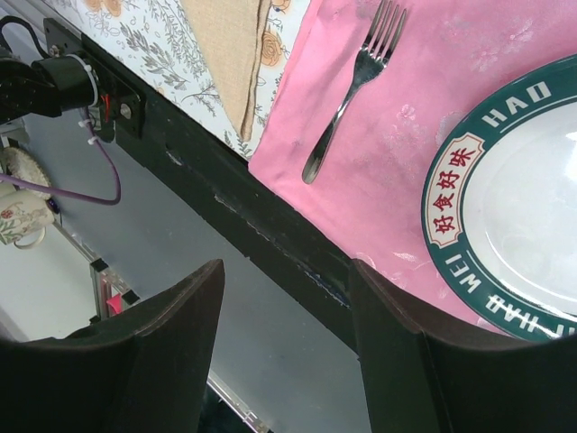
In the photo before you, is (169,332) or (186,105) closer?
(169,332)

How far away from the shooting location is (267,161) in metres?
0.340

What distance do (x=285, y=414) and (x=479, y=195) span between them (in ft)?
1.732

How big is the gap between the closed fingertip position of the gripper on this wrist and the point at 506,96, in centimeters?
16.1

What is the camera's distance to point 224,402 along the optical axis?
2.504ft

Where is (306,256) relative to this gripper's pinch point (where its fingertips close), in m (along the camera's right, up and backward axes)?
(0.021, -0.021, -0.245)

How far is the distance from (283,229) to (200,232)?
155mm

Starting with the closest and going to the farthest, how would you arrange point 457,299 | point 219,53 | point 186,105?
1. point 457,299
2. point 219,53
3. point 186,105

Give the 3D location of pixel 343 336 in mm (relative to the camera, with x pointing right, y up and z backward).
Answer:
(64, -136, -416)

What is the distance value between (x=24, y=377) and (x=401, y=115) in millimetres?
258

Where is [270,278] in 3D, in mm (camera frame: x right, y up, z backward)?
(-23, -73, -449)

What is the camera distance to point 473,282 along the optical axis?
26.8 cm

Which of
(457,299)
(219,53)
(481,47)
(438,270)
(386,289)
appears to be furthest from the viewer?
(219,53)

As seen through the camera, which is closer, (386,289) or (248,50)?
(386,289)

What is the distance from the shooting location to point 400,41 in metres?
0.232

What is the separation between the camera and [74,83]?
1.406ft

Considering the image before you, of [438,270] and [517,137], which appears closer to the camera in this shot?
[517,137]

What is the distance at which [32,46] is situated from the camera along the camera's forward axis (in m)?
0.533

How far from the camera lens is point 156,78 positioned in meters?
0.398

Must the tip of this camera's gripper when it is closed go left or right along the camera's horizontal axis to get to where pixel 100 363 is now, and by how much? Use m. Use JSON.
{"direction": "left", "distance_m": 0.027}

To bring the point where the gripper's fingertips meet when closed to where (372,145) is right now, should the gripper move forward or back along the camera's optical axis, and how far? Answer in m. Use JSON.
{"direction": "forward", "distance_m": 0.130}

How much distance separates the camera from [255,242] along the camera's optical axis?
1.413 ft

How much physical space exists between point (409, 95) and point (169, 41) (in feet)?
0.838

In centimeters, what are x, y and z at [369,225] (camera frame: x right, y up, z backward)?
(7.1, -0.5, -31.5)

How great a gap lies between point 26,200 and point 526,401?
99.3cm

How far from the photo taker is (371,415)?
0.355 ft

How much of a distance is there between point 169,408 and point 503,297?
0.261 metres
